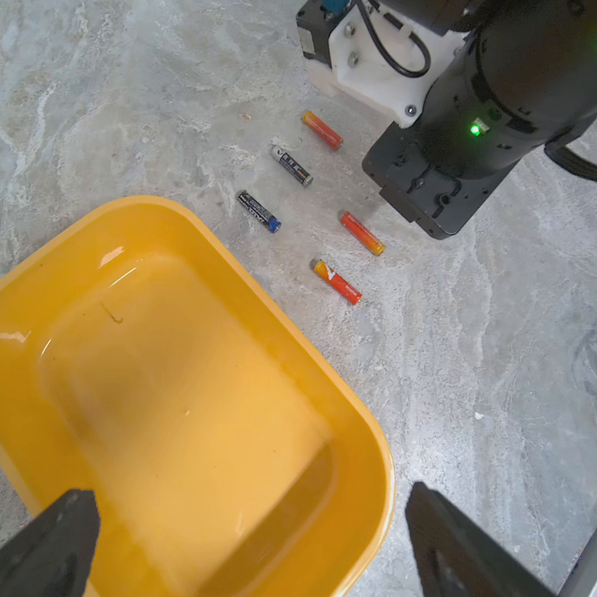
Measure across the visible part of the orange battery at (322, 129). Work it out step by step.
True span ≈ 4.2 cm
Edges: (303, 113), (340, 145)
Apparent span = √((340 - 303)² + (145 - 113)²) = 49 px
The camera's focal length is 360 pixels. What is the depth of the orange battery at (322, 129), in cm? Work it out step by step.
Depth = focal length × true span / apparent span = 360 × 4.2 / 49 = 30.9 cm
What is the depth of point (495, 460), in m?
0.26
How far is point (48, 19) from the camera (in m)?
0.34
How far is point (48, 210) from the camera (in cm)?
28.9
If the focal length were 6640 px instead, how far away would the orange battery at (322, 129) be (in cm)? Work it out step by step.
Depth = focal length × true span / apparent span = 6640 × 4.2 / 49 = 569.1 cm
